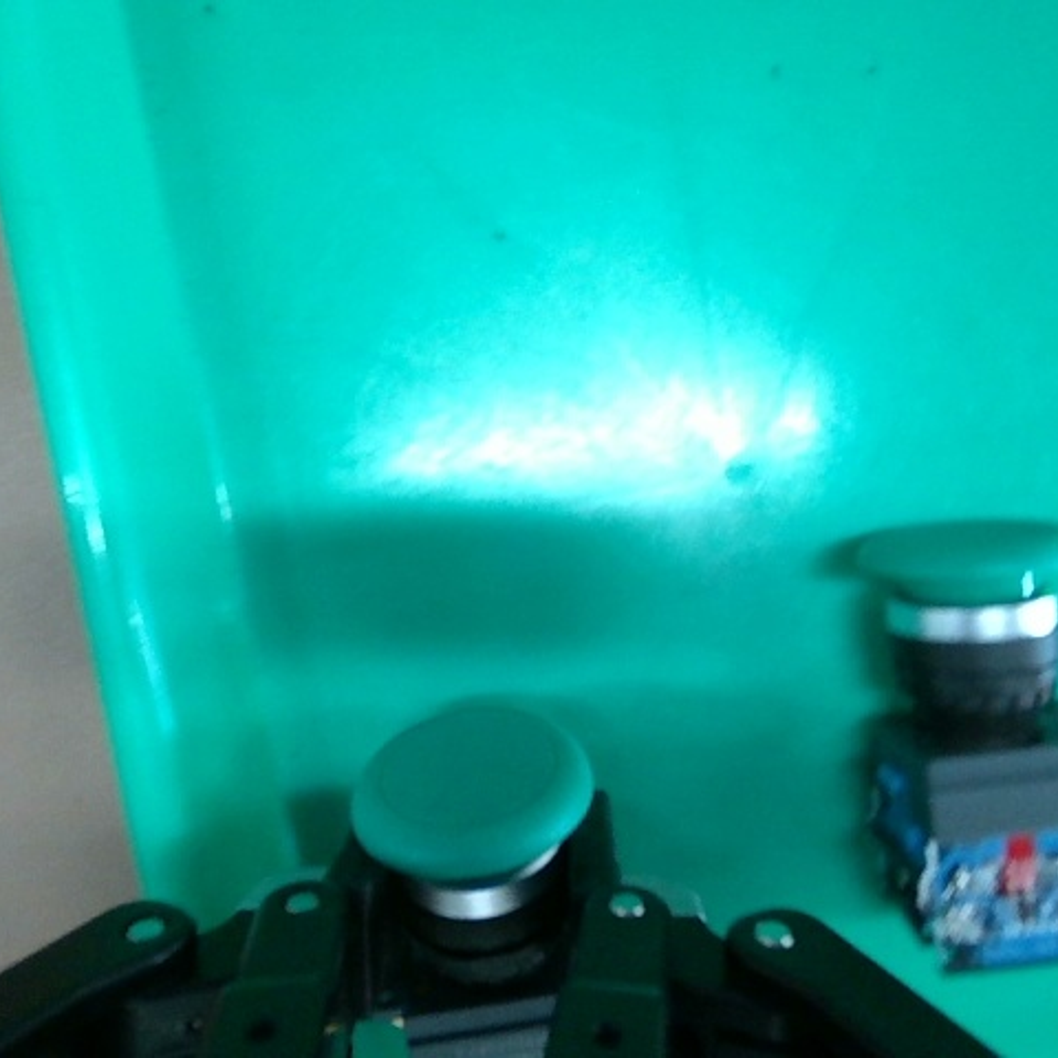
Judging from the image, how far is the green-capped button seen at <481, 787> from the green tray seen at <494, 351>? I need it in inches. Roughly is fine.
About 3 in.
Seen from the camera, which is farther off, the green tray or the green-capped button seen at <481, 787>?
That would be the green tray.
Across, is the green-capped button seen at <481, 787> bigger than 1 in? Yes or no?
yes
